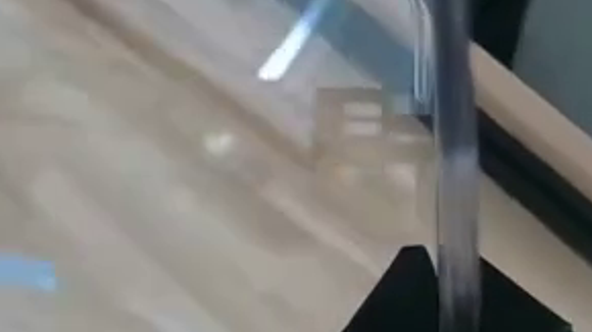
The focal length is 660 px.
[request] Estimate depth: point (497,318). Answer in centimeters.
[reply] 7.6 cm or so.
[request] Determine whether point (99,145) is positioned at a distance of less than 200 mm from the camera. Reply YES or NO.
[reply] NO
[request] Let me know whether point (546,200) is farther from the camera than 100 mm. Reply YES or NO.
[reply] YES
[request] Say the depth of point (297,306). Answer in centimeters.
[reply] 30.4 cm, roughly.
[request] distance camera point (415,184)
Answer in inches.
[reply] It's 11.7 in away.
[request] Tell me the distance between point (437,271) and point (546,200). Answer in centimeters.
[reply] It comes to 20.8 cm.
